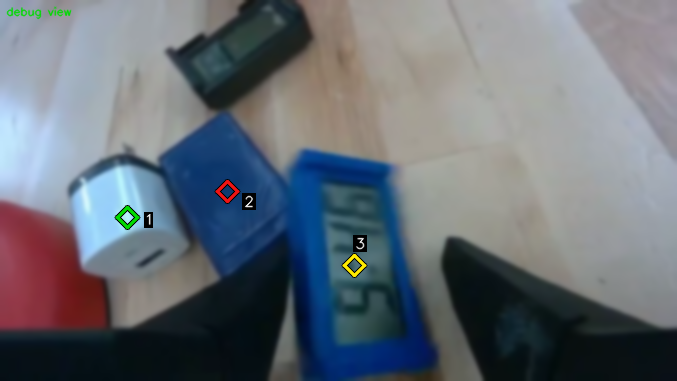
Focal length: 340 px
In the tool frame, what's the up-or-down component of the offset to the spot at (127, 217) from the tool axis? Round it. 1cm up
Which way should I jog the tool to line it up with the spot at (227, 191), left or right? Left
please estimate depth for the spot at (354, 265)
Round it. Approximately 10cm
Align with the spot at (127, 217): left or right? Left
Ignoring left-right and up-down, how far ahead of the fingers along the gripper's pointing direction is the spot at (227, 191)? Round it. Approximately 2cm
